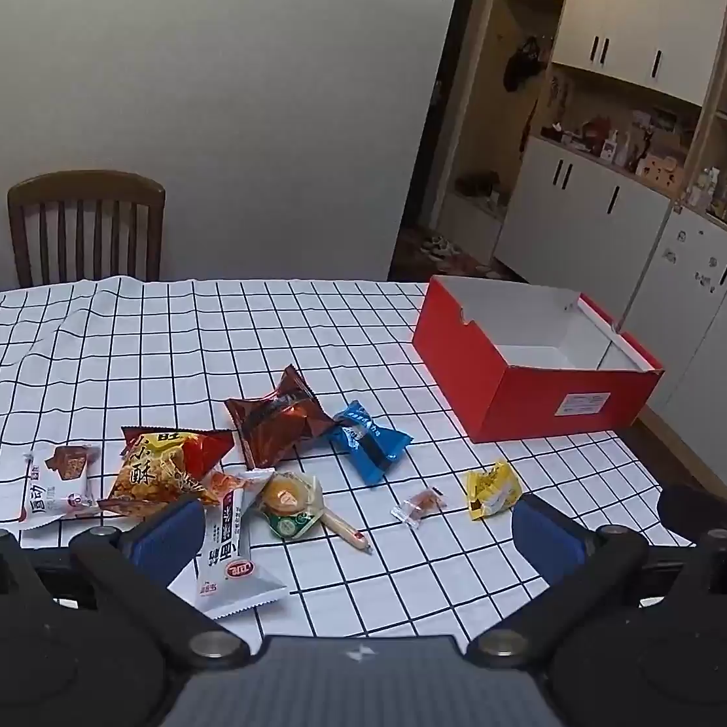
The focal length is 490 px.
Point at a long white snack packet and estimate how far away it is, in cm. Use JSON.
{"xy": [231, 582], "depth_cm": 30.8}
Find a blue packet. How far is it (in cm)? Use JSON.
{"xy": [373, 447], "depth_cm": 45.6}
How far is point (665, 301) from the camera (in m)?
1.78
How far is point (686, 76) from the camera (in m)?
1.43
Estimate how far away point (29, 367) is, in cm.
46.4
